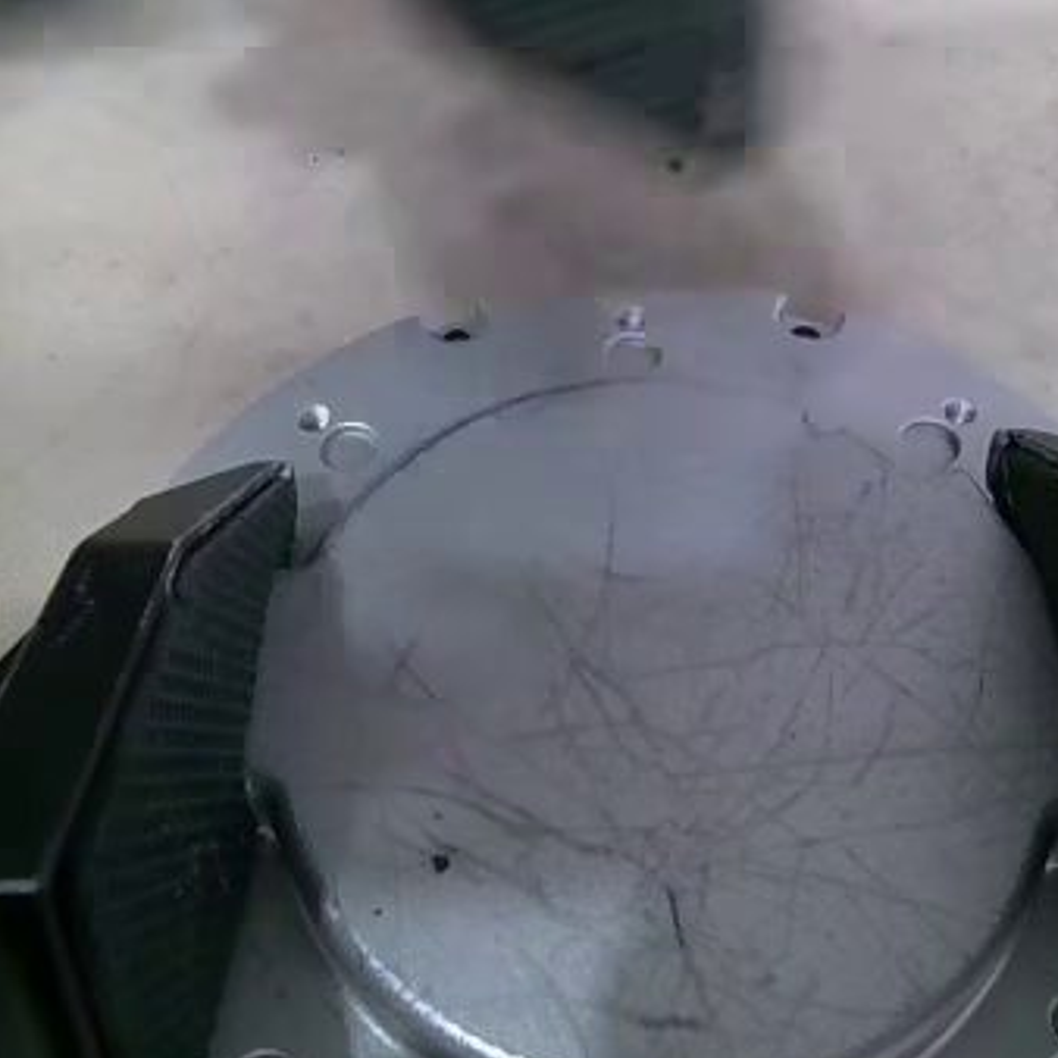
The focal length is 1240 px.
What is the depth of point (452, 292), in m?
0.154
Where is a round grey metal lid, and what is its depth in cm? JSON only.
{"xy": [665, 743], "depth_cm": 8.9}
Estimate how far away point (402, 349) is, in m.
0.118
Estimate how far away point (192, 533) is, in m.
0.086
